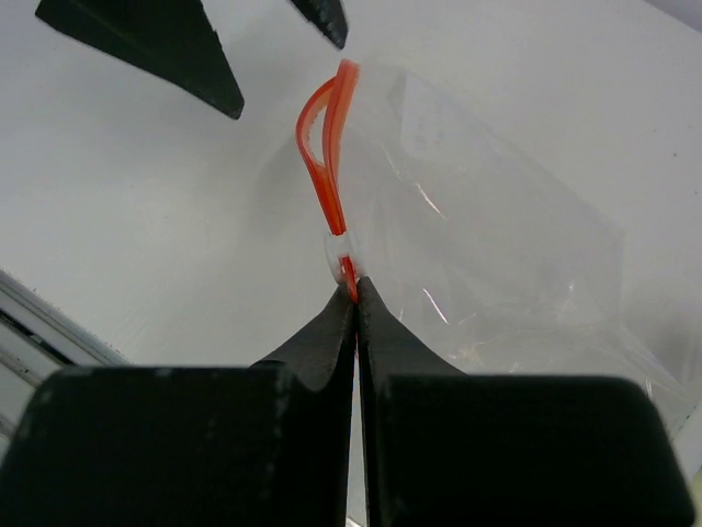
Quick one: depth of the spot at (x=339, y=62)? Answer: The distance from the camera to the spot at (x=339, y=62) is 46.9 cm.
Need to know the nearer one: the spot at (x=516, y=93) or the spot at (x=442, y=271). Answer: Between the spot at (x=516, y=93) and the spot at (x=442, y=271), the one more in the foreground is the spot at (x=442, y=271).
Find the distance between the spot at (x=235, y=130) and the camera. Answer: From the viewpoint of this photo, the spot at (x=235, y=130) is 41.5 cm away.
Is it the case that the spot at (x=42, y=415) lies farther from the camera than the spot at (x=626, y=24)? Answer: no
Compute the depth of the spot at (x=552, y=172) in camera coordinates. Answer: The spot at (x=552, y=172) sits 46.1 cm from the camera.
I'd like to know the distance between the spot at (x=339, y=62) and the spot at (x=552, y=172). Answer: The real-world distance between the spot at (x=339, y=62) and the spot at (x=552, y=172) is approximately 26.4 cm.
